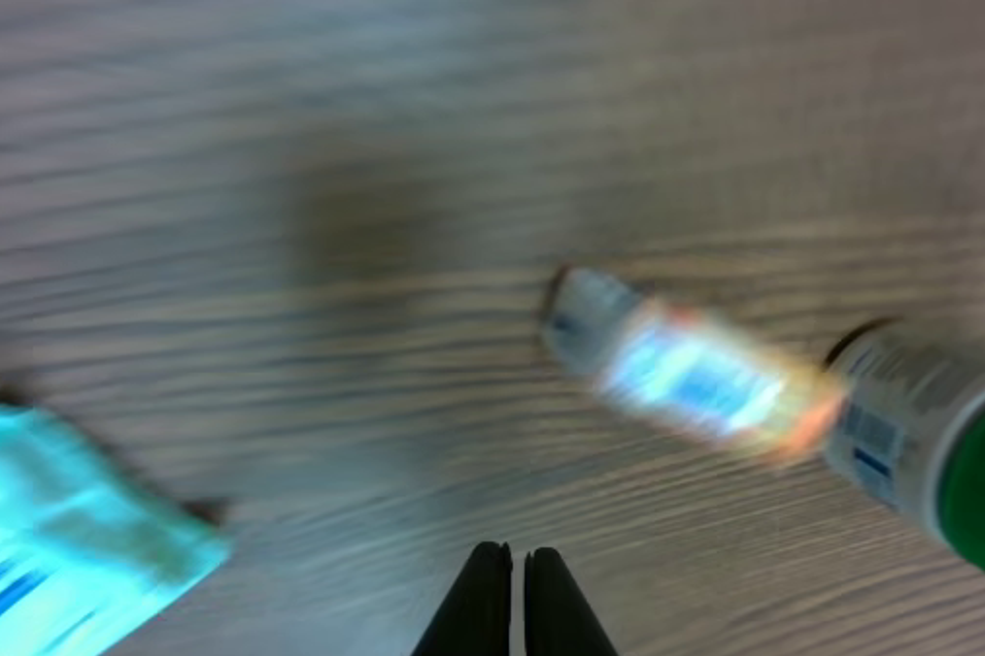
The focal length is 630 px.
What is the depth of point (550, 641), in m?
0.065
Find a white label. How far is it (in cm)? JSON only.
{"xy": [925, 377], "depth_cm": 20.9}
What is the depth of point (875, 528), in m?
0.282
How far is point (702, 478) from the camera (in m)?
0.248
